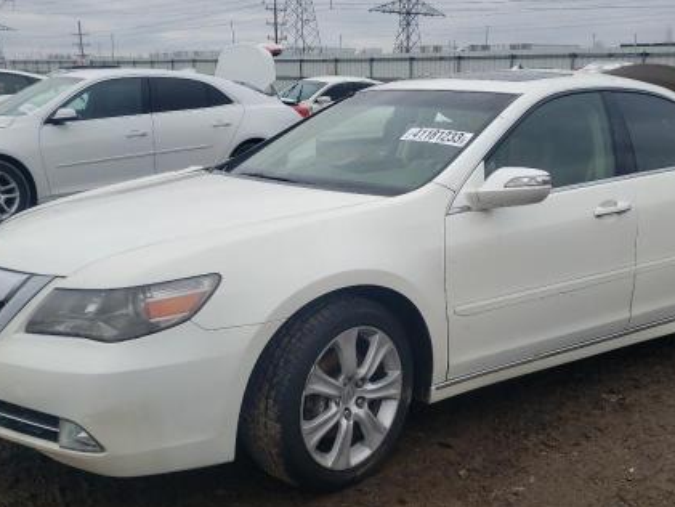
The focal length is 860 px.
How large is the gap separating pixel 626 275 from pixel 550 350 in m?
0.58

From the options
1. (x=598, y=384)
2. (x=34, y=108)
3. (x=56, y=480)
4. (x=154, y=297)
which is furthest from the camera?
(x=34, y=108)

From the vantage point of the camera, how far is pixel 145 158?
9225 mm

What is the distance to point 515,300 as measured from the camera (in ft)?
12.2

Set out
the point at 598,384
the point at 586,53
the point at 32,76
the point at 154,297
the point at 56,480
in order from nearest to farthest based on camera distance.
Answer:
the point at 154,297, the point at 56,480, the point at 598,384, the point at 32,76, the point at 586,53

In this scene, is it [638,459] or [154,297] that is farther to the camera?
[638,459]

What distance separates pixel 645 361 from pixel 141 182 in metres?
2.91

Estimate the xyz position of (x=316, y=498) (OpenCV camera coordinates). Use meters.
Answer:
(-0.08, 0.94, 3.30)

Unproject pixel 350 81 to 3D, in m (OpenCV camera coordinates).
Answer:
(0.29, -3.74, 19.01)

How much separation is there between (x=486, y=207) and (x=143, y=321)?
151 cm

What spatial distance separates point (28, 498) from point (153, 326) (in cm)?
99

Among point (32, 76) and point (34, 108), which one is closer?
point (34, 108)

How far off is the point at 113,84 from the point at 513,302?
659cm

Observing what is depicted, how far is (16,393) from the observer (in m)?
2.96

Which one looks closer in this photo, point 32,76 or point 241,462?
point 241,462

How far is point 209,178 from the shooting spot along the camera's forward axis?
14.2 feet

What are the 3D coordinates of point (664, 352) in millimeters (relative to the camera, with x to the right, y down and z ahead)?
(1915, 576, 4927)

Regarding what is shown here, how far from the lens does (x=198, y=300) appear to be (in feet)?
9.65

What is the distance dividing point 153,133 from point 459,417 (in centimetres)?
612

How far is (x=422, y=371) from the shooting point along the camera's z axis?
3.56m

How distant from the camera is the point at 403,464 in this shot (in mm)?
3598

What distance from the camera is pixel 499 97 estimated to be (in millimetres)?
4099

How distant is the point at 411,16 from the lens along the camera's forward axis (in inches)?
1613
